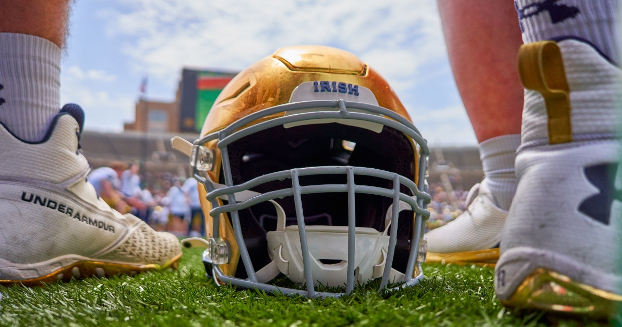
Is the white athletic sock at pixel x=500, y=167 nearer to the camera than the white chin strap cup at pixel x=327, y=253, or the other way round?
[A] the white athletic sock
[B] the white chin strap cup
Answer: B
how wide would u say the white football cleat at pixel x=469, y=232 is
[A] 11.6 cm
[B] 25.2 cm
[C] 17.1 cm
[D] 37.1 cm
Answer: A
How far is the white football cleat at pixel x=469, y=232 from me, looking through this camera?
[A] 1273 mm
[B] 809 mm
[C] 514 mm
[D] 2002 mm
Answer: B
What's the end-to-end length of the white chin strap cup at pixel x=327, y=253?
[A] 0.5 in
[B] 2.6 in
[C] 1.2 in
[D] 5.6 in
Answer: D
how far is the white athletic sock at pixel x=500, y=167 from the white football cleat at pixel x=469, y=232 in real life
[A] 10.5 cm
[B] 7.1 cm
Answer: A
